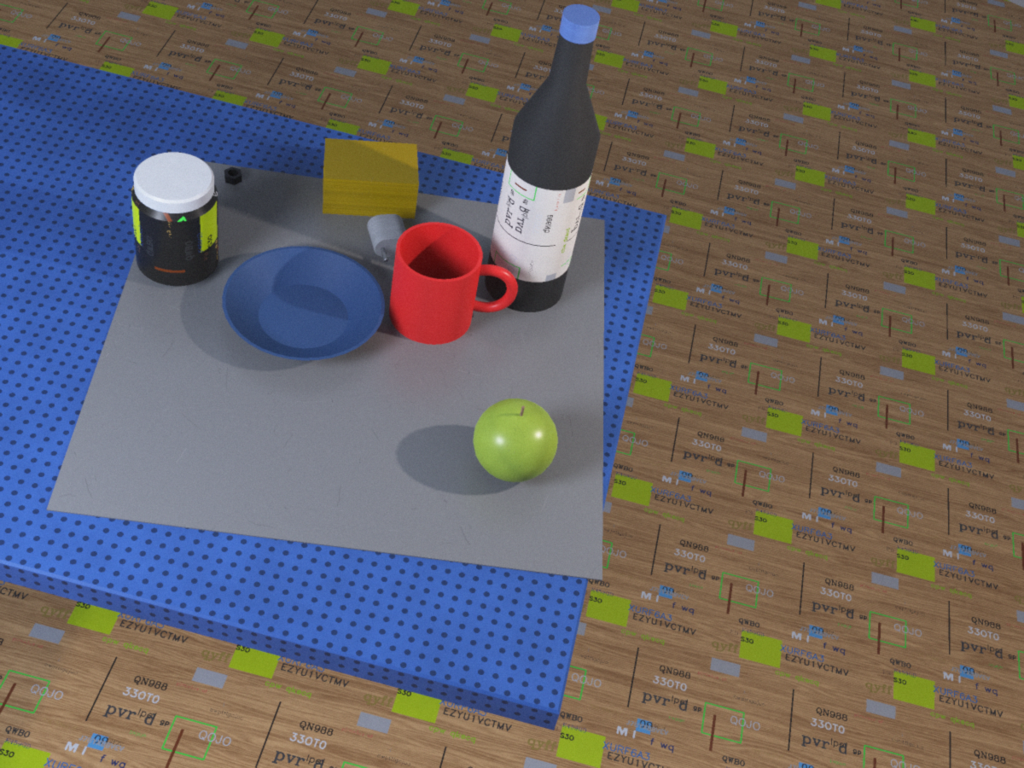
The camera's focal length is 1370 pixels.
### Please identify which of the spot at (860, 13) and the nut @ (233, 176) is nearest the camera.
The nut @ (233, 176)

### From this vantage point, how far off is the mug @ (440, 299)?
1.2 m

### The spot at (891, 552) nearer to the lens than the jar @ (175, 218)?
No

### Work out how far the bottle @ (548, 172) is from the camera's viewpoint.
1.2 m

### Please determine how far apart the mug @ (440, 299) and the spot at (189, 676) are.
0.8 m

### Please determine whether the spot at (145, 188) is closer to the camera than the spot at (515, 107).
Yes

